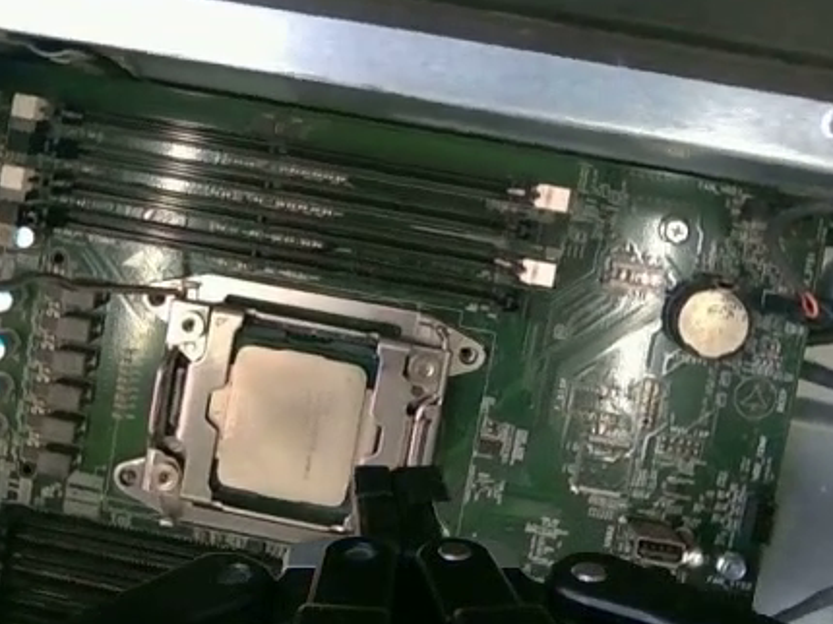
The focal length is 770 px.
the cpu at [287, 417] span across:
4.4 centimetres
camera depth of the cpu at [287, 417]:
22.5 centimetres
